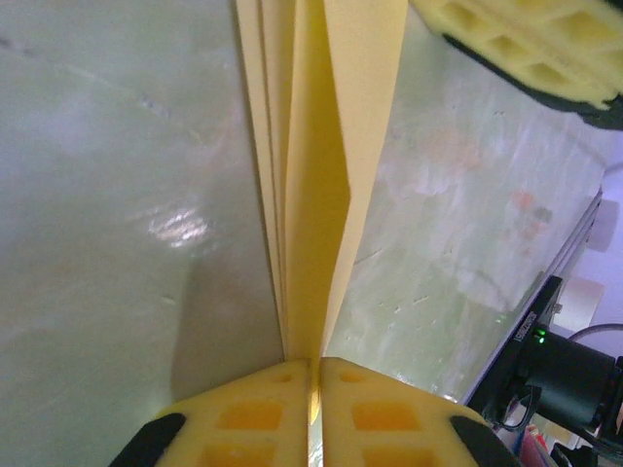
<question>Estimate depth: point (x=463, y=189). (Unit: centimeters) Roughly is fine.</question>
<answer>Its depth is about 14 centimeters.</answer>
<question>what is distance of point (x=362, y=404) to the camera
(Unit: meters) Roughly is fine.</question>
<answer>0.07 meters.</answer>
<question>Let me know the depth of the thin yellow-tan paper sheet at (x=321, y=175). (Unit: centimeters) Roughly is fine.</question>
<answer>Roughly 7 centimeters.</answer>
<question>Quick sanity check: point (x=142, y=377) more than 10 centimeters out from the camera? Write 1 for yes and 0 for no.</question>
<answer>0</answer>
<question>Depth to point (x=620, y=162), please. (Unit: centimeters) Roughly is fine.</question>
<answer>Depth: 50 centimeters.</answer>
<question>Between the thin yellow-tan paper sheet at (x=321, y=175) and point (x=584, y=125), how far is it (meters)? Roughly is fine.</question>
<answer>About 0.30 meters, straight-line.</answer>
